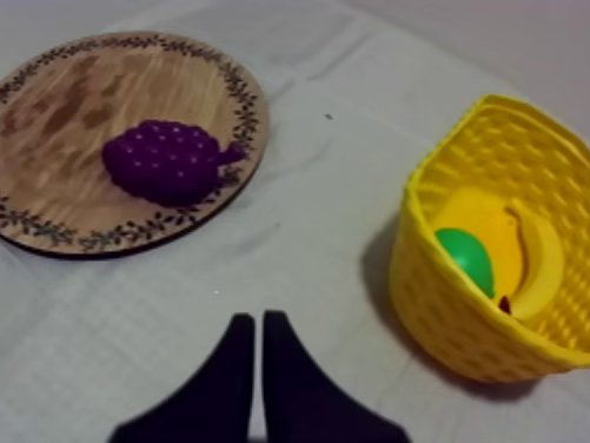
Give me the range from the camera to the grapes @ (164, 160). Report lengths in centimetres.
31.5

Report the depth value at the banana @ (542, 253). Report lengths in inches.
14.0

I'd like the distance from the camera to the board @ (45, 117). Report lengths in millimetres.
388

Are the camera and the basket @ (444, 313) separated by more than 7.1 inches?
Yes

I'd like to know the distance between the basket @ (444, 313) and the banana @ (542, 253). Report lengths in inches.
6.2

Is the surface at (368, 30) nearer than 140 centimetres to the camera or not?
Yes

